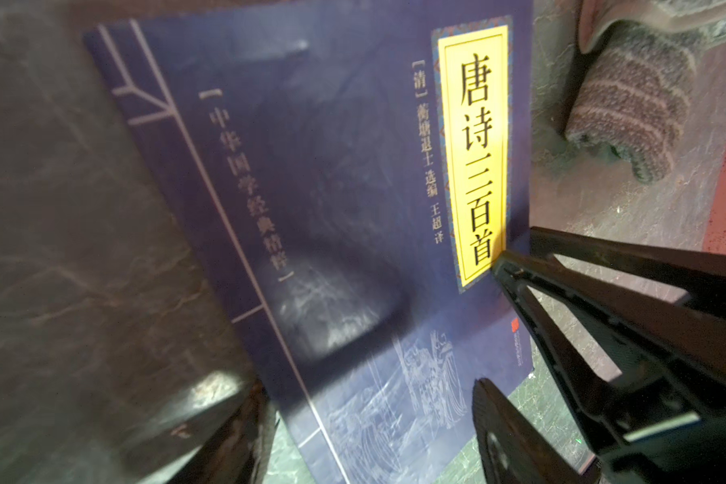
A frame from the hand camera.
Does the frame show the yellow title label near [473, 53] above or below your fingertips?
above
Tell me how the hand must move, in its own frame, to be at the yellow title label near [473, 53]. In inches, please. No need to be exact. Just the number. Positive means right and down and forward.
[1, -4, 2]
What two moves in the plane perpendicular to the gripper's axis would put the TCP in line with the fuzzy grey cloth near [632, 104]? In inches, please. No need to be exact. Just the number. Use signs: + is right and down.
[5, -3]
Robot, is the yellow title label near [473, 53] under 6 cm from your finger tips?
no
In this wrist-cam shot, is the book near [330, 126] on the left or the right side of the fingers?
left
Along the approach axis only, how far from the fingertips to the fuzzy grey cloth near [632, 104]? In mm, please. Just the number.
84
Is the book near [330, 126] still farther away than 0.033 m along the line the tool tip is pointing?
no
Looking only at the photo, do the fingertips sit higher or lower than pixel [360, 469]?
higher
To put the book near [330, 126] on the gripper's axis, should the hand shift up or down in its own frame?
up
